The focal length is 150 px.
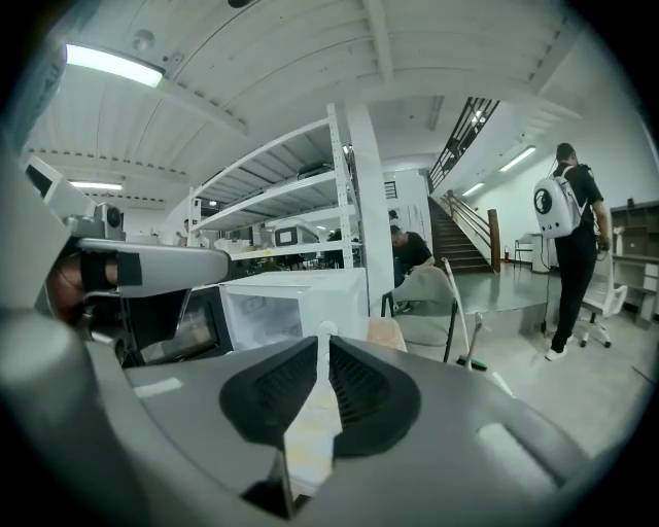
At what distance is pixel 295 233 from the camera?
1149mm

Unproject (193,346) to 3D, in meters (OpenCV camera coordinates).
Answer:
(-0.400, 0.256, 0.344)

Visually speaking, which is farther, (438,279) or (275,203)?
(275,203)

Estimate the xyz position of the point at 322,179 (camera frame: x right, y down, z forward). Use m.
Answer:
(-0.024, -0.483, 0.860)

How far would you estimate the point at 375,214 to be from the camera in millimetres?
1158

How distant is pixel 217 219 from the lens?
134.2 centimetres

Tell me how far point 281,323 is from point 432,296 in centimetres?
105.9

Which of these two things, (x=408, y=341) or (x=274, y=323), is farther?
(x=408, y=341)

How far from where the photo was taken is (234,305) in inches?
18.37

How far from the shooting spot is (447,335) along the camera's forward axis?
717mm

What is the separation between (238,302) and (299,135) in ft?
3.641

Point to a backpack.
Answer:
[558,211]

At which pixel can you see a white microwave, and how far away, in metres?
(325,332), 0.271 metres

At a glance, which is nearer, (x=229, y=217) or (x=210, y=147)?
(x=229, y=217)

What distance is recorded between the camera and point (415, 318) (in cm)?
98.9

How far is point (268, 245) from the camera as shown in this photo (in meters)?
1.409

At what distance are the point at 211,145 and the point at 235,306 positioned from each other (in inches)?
106.76

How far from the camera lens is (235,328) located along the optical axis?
45.7cm

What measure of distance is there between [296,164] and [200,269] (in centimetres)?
158.1
